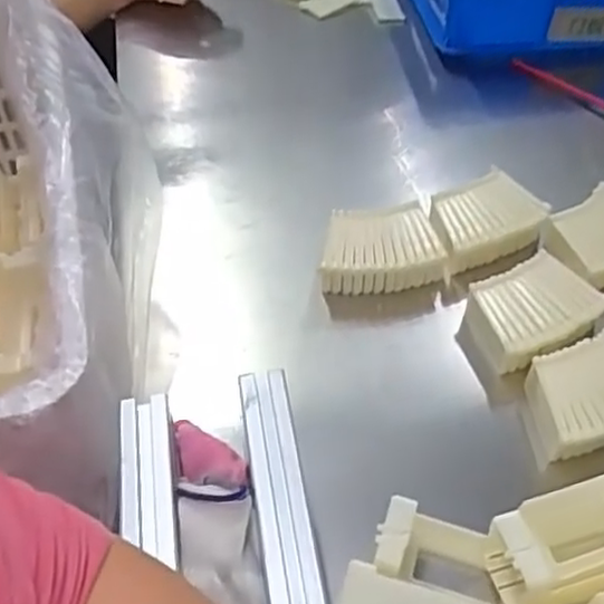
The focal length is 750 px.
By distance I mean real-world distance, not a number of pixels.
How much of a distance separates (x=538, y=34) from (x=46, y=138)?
2.085 ft

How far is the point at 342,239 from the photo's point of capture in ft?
2.298

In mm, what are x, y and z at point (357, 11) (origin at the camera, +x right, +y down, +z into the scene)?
(82, -423, 1083)

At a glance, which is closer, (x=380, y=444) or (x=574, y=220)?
(x=574, y=220)

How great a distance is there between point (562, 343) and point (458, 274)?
13.0cm

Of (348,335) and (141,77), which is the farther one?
(141,77)

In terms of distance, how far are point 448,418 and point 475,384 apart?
48 mm

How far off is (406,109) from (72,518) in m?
0.833

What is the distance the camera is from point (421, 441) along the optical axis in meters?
0.769

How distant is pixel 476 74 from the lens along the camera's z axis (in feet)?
3.217

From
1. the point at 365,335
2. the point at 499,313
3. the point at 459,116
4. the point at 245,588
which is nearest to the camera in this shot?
the point at 245,588

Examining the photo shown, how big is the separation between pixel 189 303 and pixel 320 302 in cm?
17.4

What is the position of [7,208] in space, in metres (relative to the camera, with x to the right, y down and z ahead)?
(-0.311, -0.100, 0.816)

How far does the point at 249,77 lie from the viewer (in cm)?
106.8

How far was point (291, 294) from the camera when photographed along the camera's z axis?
721mm

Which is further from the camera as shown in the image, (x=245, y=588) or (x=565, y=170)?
(x=565, y=170)

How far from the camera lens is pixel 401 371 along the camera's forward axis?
0.738 metres

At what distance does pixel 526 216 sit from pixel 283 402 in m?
0.351

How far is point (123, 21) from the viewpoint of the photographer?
1091 millimetres

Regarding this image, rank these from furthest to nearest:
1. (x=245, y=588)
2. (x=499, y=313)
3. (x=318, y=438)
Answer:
(x=318, y=438)
(x=499, y=313)
(x=245, y=588)

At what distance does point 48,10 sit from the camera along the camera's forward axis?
66.0 centimetres

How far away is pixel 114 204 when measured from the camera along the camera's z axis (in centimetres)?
64.9

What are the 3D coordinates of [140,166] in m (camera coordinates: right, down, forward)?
(-0.136, -0.114, 0.641)
